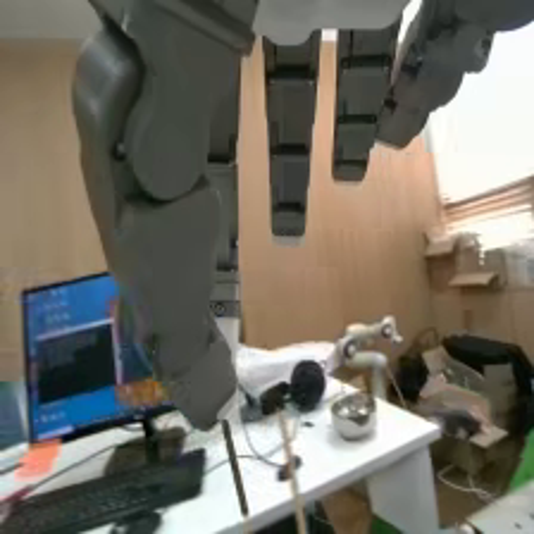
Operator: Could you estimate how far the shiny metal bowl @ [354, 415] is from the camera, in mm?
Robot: Roughly 754 millimeters.
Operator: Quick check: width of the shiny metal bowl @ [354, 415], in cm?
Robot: Looks like 9.8 centimeters.
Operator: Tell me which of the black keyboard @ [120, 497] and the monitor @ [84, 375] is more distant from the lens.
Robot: The monitor, by depth.
